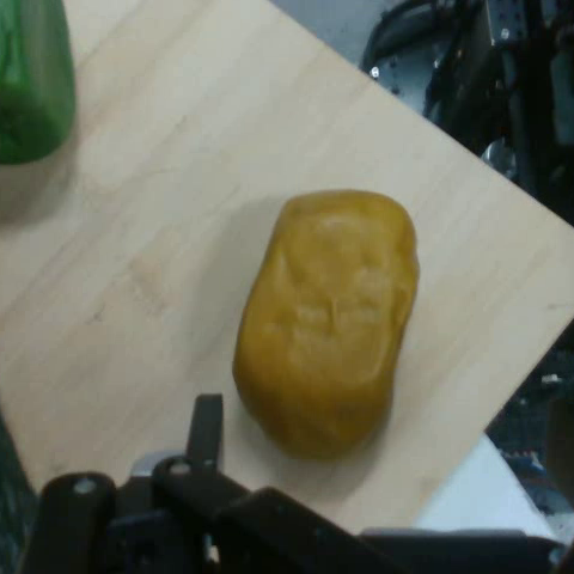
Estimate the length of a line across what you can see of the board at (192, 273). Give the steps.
True span ≈ 19.8 cm
Opposite edges: (41, 161), (452, 467)
Span in the image = √((452 - 41)² + (467 - 161)²) = 512 px
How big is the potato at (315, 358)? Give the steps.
True span ≈ 8.9 cm
Opposite edges: (294, 454), (354, 192)
Span in the image = √((354 - 294)² + (454 - 192)²) = 269 px
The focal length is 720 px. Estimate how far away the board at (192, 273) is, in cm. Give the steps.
Distance from the camera = focal length · true span / span in the image = 720 · 19.8 / 512 = 27.8 cm
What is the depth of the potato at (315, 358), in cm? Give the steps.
Distance from the camera = focal length · true span / span in the image = 720 · 8.9 / 269 = 23.8 cm
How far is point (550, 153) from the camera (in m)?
0.579
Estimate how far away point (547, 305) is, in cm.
27.4
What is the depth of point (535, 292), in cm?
27.6
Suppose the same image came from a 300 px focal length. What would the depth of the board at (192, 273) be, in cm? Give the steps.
Distance from the camera = focal length · true span / span in the image = 300 · 19.8 / 512 = 11.6 cm
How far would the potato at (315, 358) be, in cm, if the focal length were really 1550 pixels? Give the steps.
Distance from the camera = focal length · true span / span in the image = 1550 · 8.9 / 269 = 51.3 cm
